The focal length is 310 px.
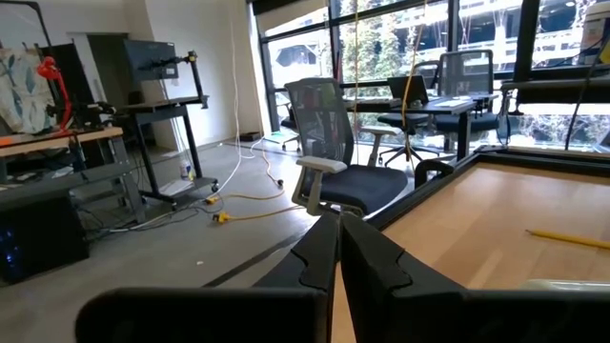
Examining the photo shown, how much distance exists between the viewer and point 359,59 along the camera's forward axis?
3.72m

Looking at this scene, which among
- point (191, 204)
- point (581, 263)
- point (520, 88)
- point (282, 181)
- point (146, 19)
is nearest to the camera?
point (581, 263)

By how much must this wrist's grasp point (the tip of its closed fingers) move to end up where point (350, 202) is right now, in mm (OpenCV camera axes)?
(194, 115, 1381)

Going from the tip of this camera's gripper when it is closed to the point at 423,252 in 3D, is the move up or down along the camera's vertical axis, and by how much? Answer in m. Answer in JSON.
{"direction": "down", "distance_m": 0.089}

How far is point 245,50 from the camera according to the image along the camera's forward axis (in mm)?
4853

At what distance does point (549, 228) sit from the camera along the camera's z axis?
451mm

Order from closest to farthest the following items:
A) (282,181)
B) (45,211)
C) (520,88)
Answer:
(520,88), (45,211), (282,181)

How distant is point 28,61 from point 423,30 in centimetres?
335.9

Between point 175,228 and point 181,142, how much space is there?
2.29m

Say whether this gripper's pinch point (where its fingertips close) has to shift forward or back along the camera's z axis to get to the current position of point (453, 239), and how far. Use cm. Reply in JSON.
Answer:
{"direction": "forward", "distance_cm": 34.2}

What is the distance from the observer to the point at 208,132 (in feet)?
16.21

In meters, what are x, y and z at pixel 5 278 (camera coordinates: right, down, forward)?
(-1.955, 0.672, 1.977)

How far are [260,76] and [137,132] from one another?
278.4 cm

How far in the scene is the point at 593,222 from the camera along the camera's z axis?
1.482 feet

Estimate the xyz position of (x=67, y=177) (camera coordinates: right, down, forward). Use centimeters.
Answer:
(-170.4, 2.1, 216.0)

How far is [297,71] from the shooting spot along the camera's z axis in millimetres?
4556

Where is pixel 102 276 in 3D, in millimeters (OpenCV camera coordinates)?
(-1274, 633, 1893)

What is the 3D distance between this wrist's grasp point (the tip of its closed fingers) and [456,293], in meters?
0.07

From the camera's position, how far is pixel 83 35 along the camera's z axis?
3.94 meters

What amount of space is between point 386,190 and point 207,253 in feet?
4.08

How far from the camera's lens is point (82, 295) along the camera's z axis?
1.74 m

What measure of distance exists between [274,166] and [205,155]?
143.4 centimetres

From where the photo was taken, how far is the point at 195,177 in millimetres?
3197

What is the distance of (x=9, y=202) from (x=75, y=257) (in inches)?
20.75

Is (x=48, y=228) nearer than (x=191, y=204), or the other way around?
(x=48, y=228)

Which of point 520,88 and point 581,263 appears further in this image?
point 520,88
